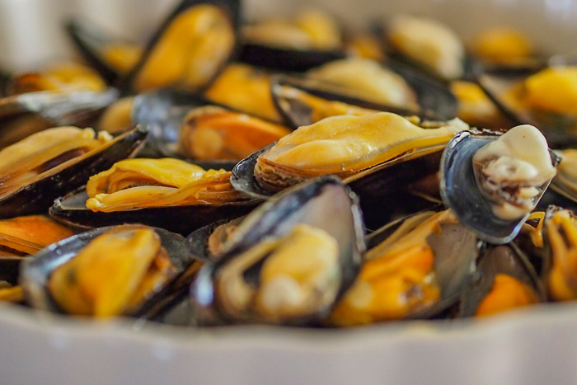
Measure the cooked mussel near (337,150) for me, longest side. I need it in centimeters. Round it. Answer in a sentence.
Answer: Lengthwise, the cooked mussel near (337,150) comes in at around 6 centimeters.
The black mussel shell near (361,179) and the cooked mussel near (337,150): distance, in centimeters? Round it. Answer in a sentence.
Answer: The distance of the black mussel shell near (361,179) from the cooked mussel near (337,150) is about 1 centimeter.
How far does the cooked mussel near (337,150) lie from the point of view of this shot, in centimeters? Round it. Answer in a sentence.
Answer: The z-distance from the camera to the cooked mussel near (337,150) is 22 centimeters.
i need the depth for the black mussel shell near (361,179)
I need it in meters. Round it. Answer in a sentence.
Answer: The z-distance from the camera to the black mussel shell near (361,179) is 0.22 meters.
